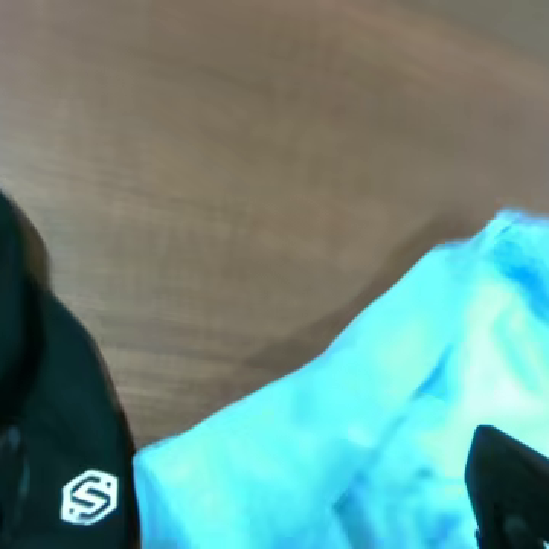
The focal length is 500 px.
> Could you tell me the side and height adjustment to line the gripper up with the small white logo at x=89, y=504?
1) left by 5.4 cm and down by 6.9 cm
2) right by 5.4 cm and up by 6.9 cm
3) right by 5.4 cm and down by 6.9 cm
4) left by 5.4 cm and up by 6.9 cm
1) left by 5.4 cm and down by 6.9 cm
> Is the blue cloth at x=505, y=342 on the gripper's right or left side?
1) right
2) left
1) right
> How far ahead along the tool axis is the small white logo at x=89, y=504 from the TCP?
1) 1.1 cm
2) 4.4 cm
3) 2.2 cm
2) 4.4 cm
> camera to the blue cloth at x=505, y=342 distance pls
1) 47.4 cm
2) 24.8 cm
2) 24.8 cm
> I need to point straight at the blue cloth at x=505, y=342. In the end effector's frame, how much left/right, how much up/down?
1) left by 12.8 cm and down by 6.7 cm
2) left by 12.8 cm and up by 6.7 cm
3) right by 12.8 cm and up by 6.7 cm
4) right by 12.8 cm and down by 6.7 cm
4) right by 12.8 cm and down by 6.7 cm
